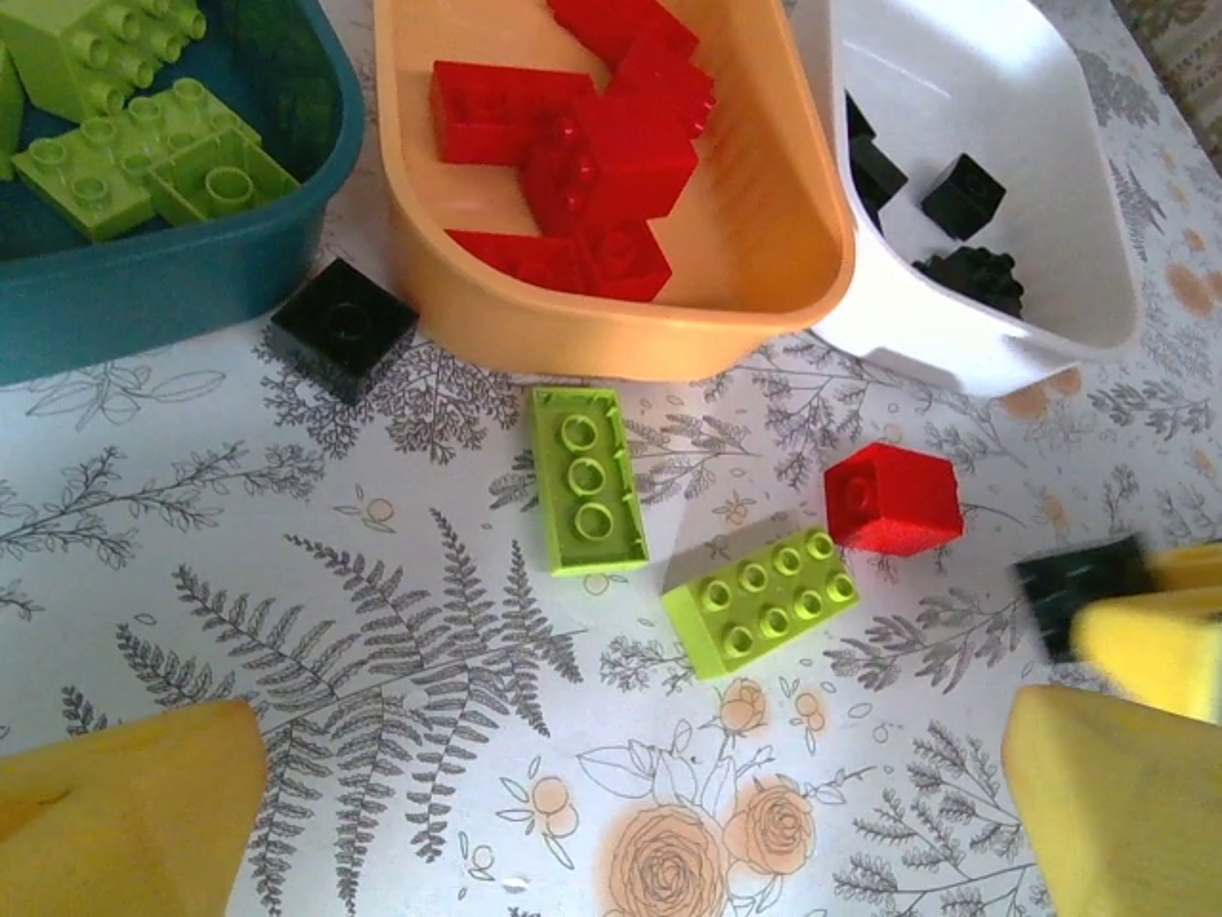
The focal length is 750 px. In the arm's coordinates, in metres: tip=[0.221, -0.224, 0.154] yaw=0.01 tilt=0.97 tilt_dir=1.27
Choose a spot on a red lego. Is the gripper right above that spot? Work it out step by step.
Red lego: pixel (892, 497)
Spot straight below the gripper: (434, 784)
Gap right in the image: about 0.150 m
Gap up in the image: about 0.096 m
Image right, in the arm's axes = (cos(yaw), sin(yaw)) = (cos(0.01), sin(0.01)) = (1.000, 0.010)
Image up, in the arm's axes = (-sin(yaw), cos(yaw)) = (-0.010, 1.000)
Move = gap right * image right + gap up * image up = 0.150 * (1.000, 0.010) + 0.096 * (-0.010, 1.000) = (0.149, 0.098) m
New position = tip + move = (0.221, -0.224) + (0.149, 0.098) = (0.370, -0.126) m
Length of the move = sqrt(0.149^2 + 0.098^2) = 0.178 m
Lined up (within 0.02 m)? 0.178 >= 0.02, so no
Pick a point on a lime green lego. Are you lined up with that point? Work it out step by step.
Lime green lego: pixel (583, 469)
Spot straight below the gripper: (434, 784)
Gap right in the image: about 0.039 m
Gap up in the image: about 0.099 m
Image right, in the arm's axes = (cos(yaw), sin(yaw)) = (cos(0.01), sin(0.01)) = (1.000, 0.010)
Image up, in the arm's axes = (-sin(yaw), cos(yaw)) = (-0.010, 1.000)
Move = gap right * image right + gap up * image up = 0.039 * (1.000, 0.010) + 0.099 * (-0.010, 1.000) = (0.038, 0.099) m
New position = tip + move = (0.221, -0.224) + (0.038, 0.099) = (0.259, -0.125) m
Length of the move = sqrt(0.038^2 + 0.099^2) = 0.106 m
Lined up (within 0.02 m)? 0.106 >= 0.02, so no
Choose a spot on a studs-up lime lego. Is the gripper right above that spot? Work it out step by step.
Studs-up lime lego: pixel (83, 52)
Spot straight below the gripper: (434, 784)
Gap right in the image: about -0.127 m
Gap up in the image: about 0.191 m
Image right, in the arm's axes = (cos(yaw), sin(yaw)) = (cos(0.01), sin(0.01)) = (1.000, 0.010)
Image up, in the arm's axes = (-sin(yaw), cos(yaw)) = (-0.010, 1.000)
Move = gap right * image right + gap up * image up = -0.127 * (1.000, 0.010) + 0.191 * (-0.010, 1.000) = (-0.129, 0.190) m
New position = tip + move = (0.221, -0.224) + (-0.129, 0.190) = (0.092, -0.034) m
Length of the move = sqrt((-0.129)^2 + 0.190^2) = 0.230 m
Lined up (within 0.02 m)? 0.230 >= 0.02, so no
